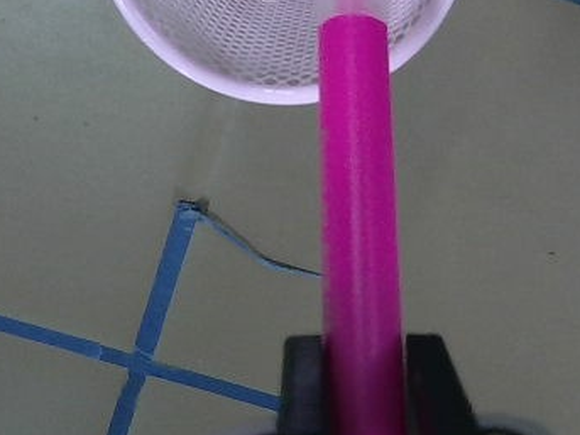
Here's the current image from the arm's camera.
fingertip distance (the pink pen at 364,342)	2.1 cm
